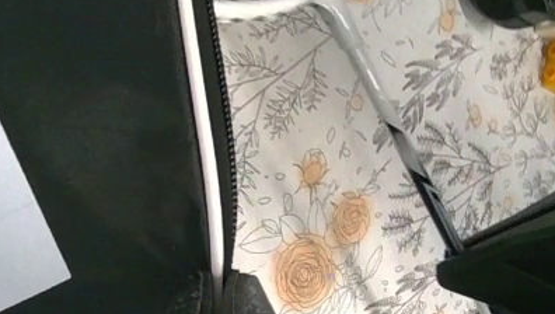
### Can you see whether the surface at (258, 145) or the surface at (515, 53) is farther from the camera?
The surface at (515, 53) sits farther back.

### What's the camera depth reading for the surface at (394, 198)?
That's 0.357 m.

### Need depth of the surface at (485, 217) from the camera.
Looks like 0.404 m.

